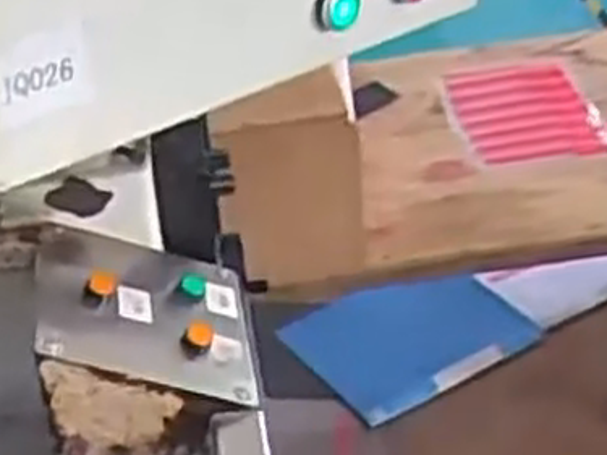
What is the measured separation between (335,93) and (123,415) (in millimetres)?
637

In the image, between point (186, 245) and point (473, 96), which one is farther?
point (473, 96)

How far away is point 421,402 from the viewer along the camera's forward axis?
168.6 centimetres

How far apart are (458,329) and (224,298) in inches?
40.67

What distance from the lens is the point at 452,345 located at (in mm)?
1732

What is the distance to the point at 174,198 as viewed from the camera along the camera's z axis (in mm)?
776

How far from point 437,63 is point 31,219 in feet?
3.320

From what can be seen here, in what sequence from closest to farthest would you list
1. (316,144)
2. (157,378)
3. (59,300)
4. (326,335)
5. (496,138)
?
(157,378), (59,300), (316,144), (496,138), (326,335)

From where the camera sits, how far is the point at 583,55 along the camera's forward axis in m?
1.691

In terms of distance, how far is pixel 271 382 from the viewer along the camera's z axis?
169.4 centimetres

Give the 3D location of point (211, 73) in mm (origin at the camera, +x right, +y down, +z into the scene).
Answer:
(-56, -93, 741)

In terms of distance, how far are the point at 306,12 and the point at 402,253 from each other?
0.617 m

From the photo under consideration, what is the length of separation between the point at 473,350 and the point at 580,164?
34.5cm

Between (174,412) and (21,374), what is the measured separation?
6.34 inches

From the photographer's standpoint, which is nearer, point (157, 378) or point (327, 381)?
point (157, 378)

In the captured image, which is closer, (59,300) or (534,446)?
(59,300)

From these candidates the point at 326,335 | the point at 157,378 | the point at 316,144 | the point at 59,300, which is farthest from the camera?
the point at 326,335

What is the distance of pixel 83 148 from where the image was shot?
2.300 ft

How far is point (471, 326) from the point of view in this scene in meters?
1.746

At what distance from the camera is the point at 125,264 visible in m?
0.772

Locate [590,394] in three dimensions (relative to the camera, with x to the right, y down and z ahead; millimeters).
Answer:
(361, 210, 1600)

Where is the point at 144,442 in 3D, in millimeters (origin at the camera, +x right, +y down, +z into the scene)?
(-89, 121, 689)

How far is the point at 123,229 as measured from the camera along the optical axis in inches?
29.89
